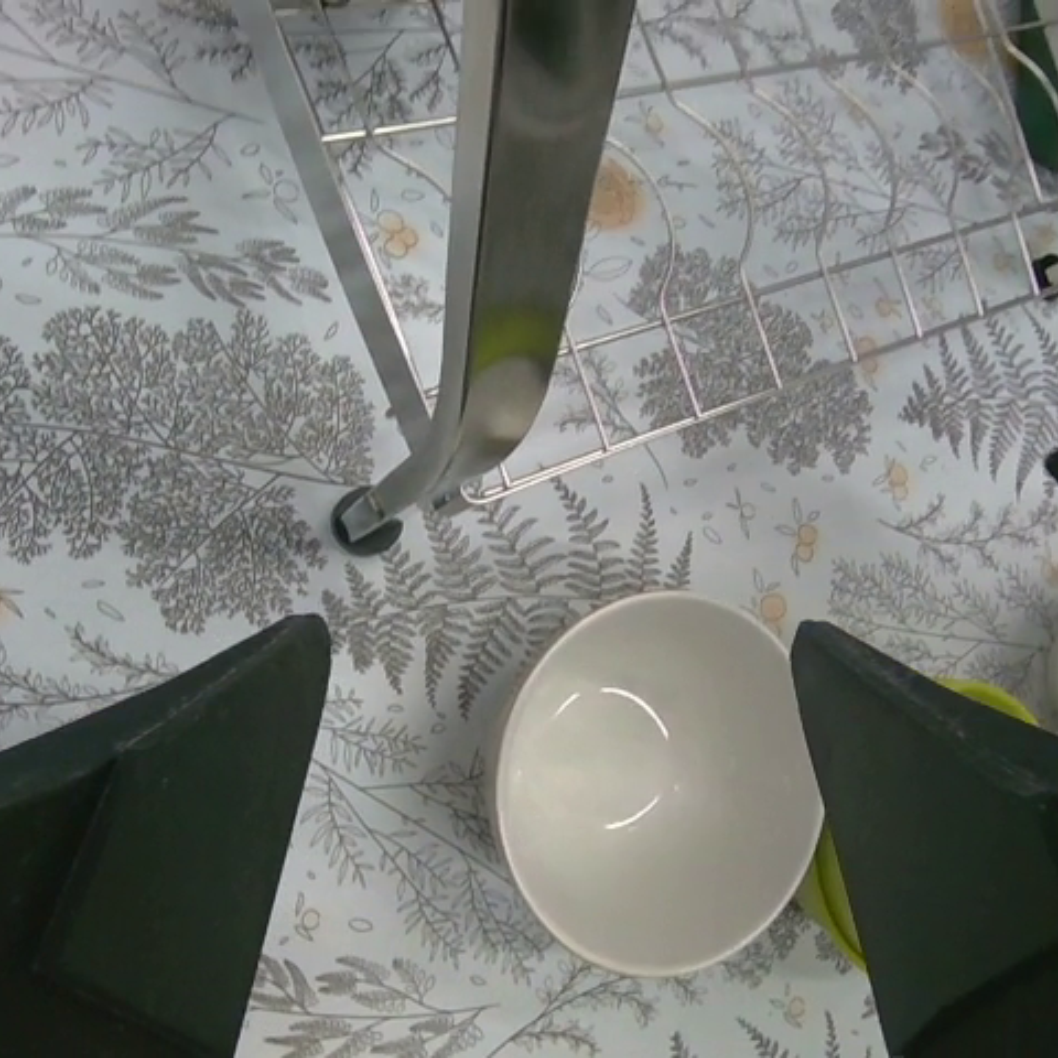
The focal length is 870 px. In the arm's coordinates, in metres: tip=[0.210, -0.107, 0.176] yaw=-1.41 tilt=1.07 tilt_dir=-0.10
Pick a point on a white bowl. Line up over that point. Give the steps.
White bowl: pixel (655, 792)
Going straight down, the gripper lands at: (359, 647)
Error right in the picture: about 0.114 m
Error up in the picture: about -0.054 m
Picture right, in the arm's axes = (cos(yaw), sin(yaw)) = (cos(-1.41), sin(-1.41)) = (0.160, -0.987)
Picture up, in the arm's axes = (-sin(yaw), cos(yaw)) = (0.987, 0.160)
Move = error right * picture right + error up * picture up = 0.114 * (0.160, -0.987) + (-0.054) * (0.987, 0.160) = (-0.035, -0.121) m
Target = tip + move = (0.210, -0.107) + (-0.035, -0.121) = (0.175, -0.228) m
Length of the move = sqrt((-0.035)^2 + (-0.121)^2) = 0.126 m
Lined up to begin with (within 0.02 m)? 0.126 >= 0.02, so no
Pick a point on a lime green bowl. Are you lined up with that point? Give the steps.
Lime green bowl: pixel (821, 898)
Going straight down, the gripper lands at: (359, 647)
Error right in the picture: about 0.154 m
Error up in the picture: about -0.086 m
Picture right, in the arm's axes = (cos(yaw), sin(yaw)) = (cos(-1.41), sin(-1.41)) = (0.160, -0.987)
Picture up, in the arm's axes = (-sin(yaw), cos(yaw)) = (0.987, 0.160)
Move = error right * picture right + error up * picture up = 0.154 * (0.160, -0.987) + (-0.086) * (0.987, 0.160) = (-0.060, -0.166) m
Target = tip + move = (0.210, -0.107) + (-0.060, -0.166) = (0.150, -0.273) m
Length of the move = sqrt((-0.060)^2 + (-0.166)^2) = 0.177 m
Lined up (within 0.02 m)? 0.177 >= 0.02, so no
